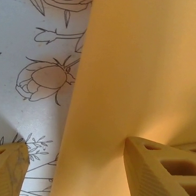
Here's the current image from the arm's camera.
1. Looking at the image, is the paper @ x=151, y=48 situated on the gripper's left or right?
right
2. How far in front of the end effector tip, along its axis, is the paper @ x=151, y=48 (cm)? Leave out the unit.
0.9
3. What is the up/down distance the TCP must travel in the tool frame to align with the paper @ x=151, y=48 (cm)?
up: 4.4
